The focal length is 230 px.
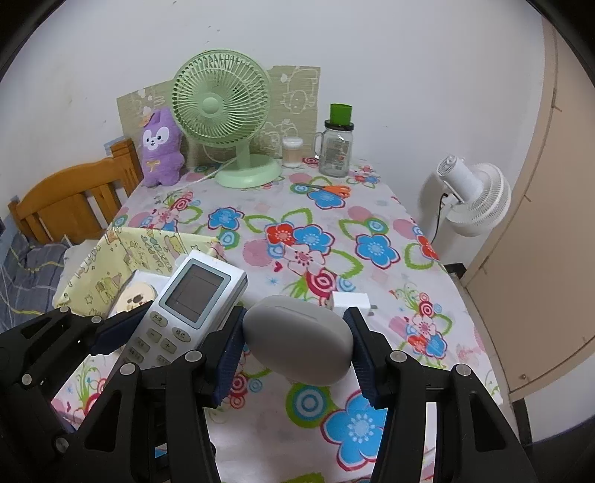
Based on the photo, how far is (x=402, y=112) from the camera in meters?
0.551

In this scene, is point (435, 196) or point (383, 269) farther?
point (435, 196)

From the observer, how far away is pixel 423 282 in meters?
0.323

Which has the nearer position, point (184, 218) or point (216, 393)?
point (216, 393)

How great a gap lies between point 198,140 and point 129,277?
0.309 m

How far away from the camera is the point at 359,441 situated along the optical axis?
0.174 metres

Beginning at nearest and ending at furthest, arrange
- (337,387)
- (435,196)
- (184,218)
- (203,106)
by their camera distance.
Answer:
(337,387)
(203,106)
(184,218)
(435,196)

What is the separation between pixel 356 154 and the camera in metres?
0.655

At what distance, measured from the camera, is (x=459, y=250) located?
1071 mm

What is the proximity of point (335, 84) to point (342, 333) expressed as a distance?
0.648 m

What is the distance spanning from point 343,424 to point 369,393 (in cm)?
18.0

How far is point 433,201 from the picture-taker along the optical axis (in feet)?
2.638

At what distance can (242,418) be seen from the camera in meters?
0.193

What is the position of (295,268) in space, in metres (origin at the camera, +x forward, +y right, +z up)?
(0.341, -0.001, -0.021)

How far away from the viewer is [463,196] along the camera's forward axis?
0.578m

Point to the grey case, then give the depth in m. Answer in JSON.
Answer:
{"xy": [299, 340], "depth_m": 0.088}

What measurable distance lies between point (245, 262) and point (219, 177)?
29.1 centimetres

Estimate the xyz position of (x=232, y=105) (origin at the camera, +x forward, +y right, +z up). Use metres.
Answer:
(0.335, -0.113, 0.266)
